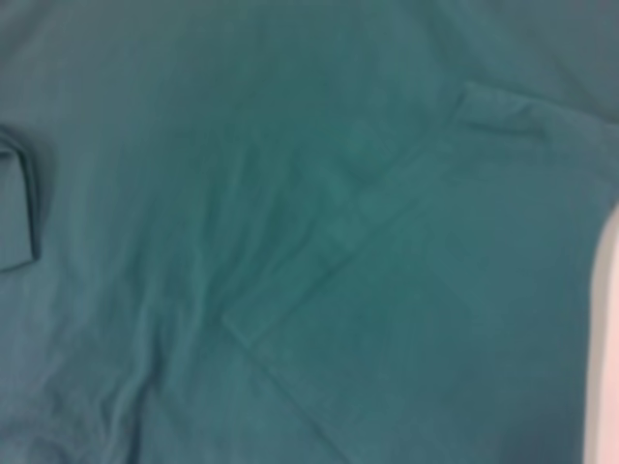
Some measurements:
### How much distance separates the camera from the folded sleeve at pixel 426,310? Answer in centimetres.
27.3 centimetres

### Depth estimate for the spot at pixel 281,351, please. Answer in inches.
11.1 inches

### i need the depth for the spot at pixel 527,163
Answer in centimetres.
29.3 centimetres

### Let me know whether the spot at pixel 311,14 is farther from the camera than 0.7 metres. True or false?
False

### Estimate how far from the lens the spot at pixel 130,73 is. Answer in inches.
15.6 inches

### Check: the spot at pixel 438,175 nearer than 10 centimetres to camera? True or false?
False

